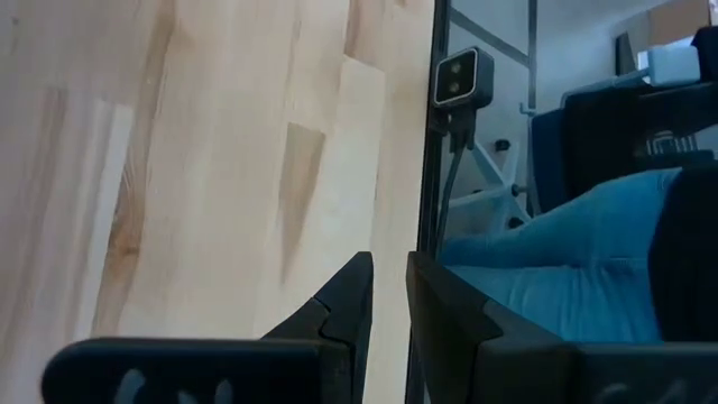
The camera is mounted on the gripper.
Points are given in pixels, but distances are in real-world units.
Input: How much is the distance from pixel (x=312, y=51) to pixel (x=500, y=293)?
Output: 70.2 cm.
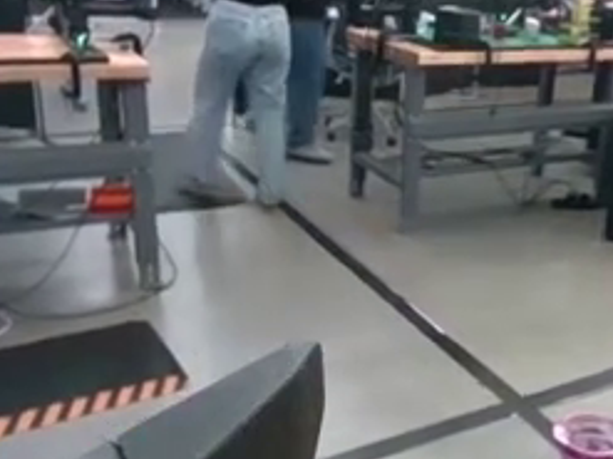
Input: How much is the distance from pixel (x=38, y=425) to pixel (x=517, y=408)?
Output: 134.2 cm.
